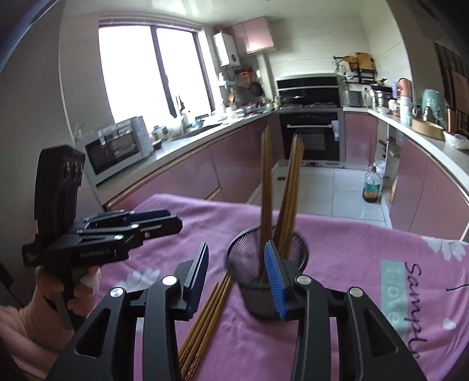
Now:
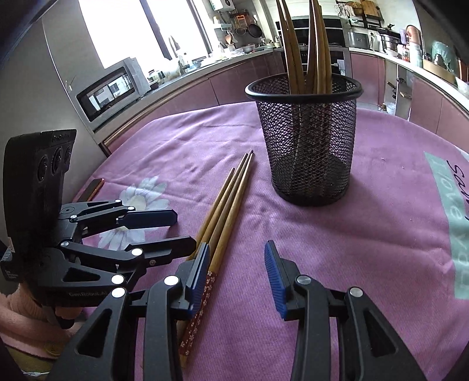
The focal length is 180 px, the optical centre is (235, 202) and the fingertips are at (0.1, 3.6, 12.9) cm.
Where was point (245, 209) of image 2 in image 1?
[222, 318]
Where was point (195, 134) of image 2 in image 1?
[190, 233]
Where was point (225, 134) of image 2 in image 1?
[214, 241]
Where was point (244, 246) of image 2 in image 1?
[219, 342]
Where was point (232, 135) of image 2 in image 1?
[220, 244]
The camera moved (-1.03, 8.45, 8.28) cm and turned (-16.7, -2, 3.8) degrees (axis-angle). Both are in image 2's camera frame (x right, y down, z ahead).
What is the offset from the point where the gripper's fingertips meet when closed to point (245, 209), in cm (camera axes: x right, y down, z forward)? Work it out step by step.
Same point in image 1: (222, 318)
Lens distortion: too large to triangulate
Estimated depth ≈ 16.5 cm
Right of the camera = (x − centre x) × depth / focal length = (245 − 235) × 16.5 / 180 = 0.9 cm
Down from the camera = (y − centre y) × depth / focal length = (209 − 202) × 16.5 / 180 = 0.6 cm
From the fingertips = (right, down, depth) − fingertips = (0.9, 0.6, 16.5) − (0.1, 3.6, 12.9) = (0.8, -3.0, 3.6) cm
Would the fingertips close on that exact spot? no
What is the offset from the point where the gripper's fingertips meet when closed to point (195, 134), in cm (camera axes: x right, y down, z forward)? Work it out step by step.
Same point in image 1: (190, 233)
Lens distortion: too large to triangulate
Estimated depth ≈ 30.9 cm
Right of the camera ≈ -7.3 cm
Down from the camera ≈ -12.5 cm
From the fingertips = (right, down, depth) − fingertips = (-7.3, -12.5, 30.9) − (0.1, 3.6, 12.9) = (-7.4, -16.1, 18.0) cm
Would the fingertips close on that exact spot? no
